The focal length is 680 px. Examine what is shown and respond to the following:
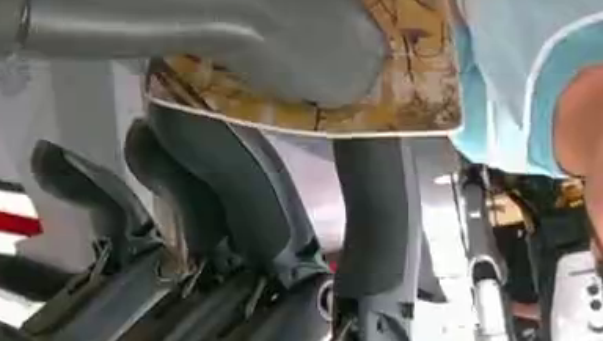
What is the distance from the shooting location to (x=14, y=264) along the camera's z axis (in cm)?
136.5

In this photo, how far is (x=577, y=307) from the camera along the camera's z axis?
1.647 metres

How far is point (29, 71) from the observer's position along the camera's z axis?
146.7 centimetres

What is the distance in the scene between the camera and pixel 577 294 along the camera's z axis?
5.412ft

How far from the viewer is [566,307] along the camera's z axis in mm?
1665

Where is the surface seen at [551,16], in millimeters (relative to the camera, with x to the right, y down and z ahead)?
(279, -171, 747)

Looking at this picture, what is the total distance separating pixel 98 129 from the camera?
151.6cm

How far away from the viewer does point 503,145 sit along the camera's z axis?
79.8 cm

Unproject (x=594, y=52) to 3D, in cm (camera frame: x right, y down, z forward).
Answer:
(32.4, -13.1, 73.6)

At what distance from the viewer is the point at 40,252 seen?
141.8cm

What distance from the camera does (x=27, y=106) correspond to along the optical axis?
1.474 m
